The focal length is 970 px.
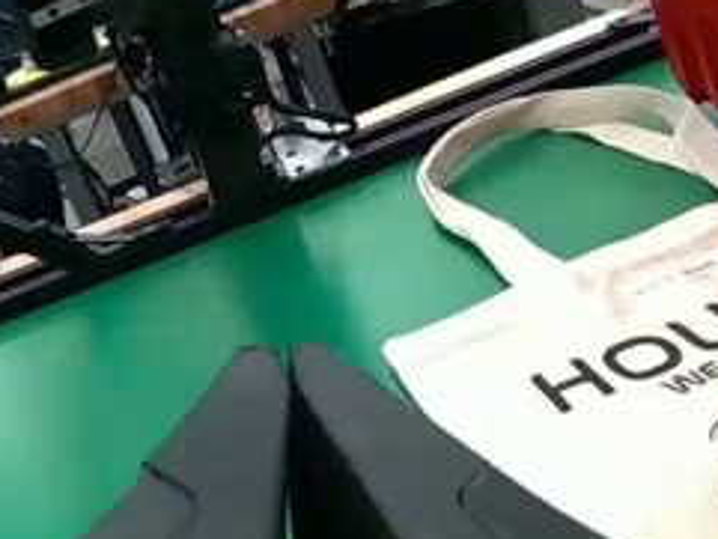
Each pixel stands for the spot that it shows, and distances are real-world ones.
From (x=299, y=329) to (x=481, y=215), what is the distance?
0.130m

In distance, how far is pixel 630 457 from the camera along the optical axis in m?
0.368

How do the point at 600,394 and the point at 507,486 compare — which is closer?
the point at 507,486

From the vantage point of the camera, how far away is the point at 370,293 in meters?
0.586

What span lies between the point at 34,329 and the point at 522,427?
457 mm

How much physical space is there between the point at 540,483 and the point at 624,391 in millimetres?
60

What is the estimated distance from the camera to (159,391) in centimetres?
56.0

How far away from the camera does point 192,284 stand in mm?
700

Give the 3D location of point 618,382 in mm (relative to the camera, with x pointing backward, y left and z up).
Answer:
(-411, -100, -45)

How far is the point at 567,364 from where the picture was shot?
1.429ft

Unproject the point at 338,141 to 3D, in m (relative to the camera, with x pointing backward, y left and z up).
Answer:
(-0.826, 0.021, 0.109)

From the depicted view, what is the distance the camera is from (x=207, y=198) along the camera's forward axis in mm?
824

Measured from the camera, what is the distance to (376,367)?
1.638 feet

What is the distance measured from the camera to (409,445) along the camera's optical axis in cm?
8.1

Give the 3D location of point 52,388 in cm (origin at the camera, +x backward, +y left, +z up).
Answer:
(-61.6, 20.3, -7.9)

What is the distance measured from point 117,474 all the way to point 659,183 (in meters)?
0.345

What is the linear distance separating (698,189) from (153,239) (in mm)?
416

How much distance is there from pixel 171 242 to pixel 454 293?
0.317 metres

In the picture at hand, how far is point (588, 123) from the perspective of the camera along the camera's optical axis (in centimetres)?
70.8
